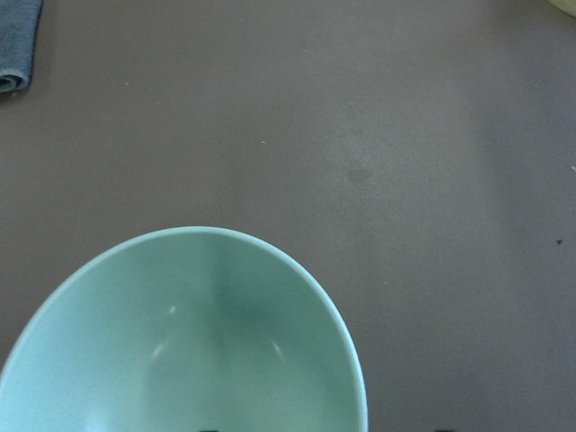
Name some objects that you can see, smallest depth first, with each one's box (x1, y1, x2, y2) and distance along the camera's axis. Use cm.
- light green bowl: [0, 227, 368, 432], 20.3 cm
- blue folded cloth: [0, 0, 42, 93], 32.1 cm

